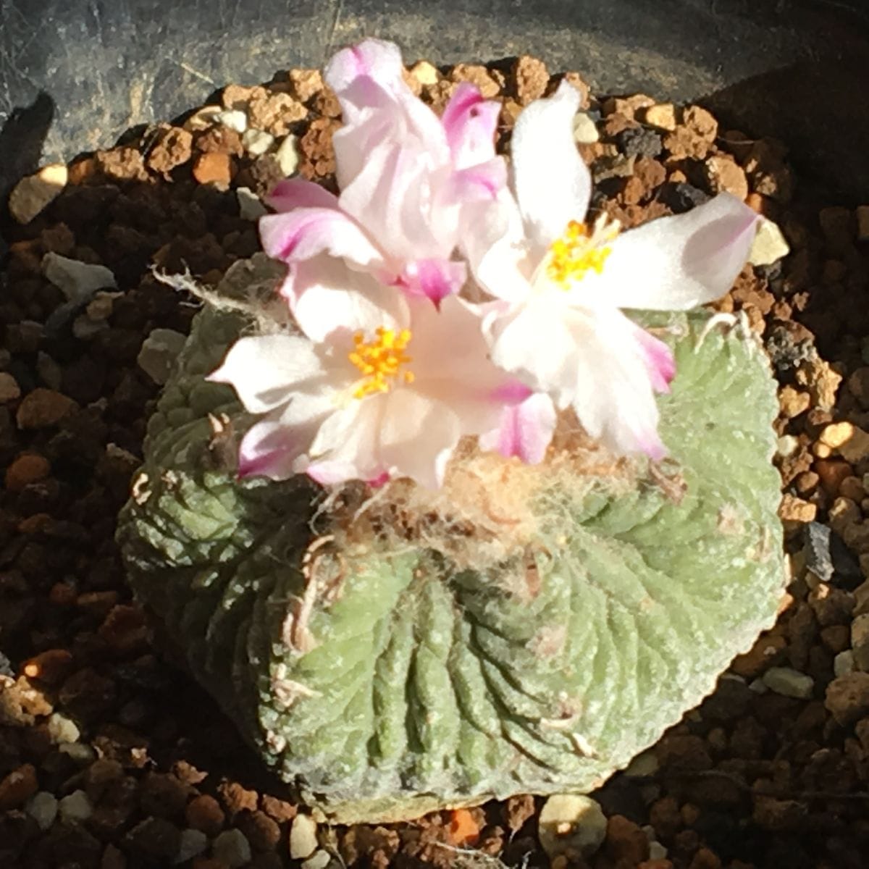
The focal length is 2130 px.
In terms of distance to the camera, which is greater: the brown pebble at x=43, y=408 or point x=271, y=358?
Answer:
brown pebble at x=43, y=408
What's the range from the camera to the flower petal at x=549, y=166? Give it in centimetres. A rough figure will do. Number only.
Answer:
13
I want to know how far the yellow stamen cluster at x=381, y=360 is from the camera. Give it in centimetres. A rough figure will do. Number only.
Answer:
12
